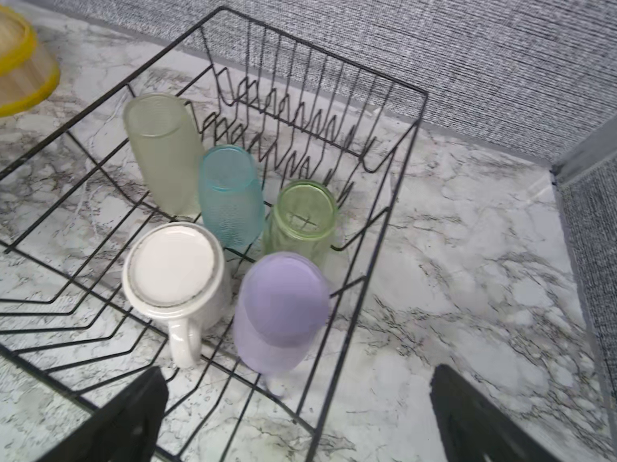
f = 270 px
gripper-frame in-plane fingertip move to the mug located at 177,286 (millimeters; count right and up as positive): -96, -50
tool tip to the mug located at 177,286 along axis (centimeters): 11.6
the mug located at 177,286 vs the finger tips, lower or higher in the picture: higher
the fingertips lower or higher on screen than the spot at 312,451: higher
